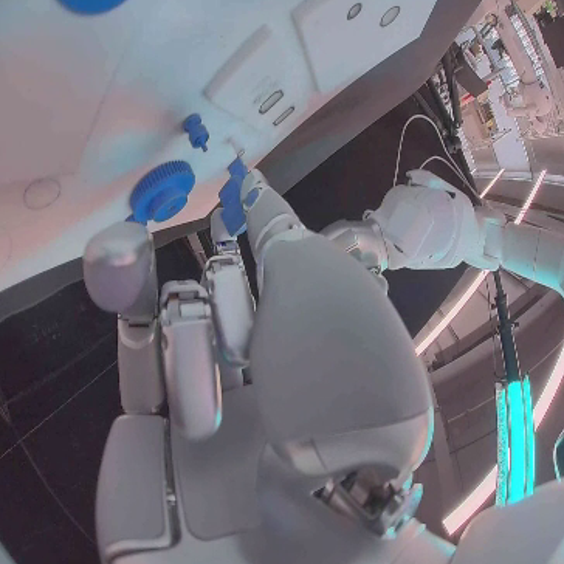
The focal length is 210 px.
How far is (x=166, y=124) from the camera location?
0.11 m

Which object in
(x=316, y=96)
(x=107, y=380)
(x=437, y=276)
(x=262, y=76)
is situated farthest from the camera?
(x=437, y=276)

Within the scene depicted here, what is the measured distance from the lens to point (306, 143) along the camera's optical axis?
1.135 ft

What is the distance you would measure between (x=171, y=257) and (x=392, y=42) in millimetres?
845

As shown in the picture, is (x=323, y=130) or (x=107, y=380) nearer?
(x=323, y=130)

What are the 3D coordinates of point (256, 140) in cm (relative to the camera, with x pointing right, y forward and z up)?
(-2.9, 21.4, 12.9)

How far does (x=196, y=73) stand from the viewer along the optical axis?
0.09m

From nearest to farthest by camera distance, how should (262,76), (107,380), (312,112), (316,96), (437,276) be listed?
1. (262,76)
2. (316,96)
3. (312,112)
4. (107,380)
5. (437,276)

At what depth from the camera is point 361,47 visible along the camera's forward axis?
134 mm

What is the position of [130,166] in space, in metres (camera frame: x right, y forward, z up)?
(-0.105, 0.112, 0.062)

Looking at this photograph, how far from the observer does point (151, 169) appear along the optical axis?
0.13 m

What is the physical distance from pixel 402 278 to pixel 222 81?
1.31 m

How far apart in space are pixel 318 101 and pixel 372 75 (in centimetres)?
9.6

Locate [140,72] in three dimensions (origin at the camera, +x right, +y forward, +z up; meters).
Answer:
(-0.065, 0.061, 0.075)

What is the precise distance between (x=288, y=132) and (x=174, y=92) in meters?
0.19

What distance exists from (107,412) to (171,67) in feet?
2.57

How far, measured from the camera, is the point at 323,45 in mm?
112

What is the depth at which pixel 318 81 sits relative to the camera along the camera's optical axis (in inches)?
6.17

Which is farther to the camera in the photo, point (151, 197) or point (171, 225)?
point (171, 225)

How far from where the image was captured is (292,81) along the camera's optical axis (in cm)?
13.9

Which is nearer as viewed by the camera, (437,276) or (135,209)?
(135,209)

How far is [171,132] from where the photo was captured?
0.12 meters

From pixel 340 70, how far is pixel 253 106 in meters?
0.10
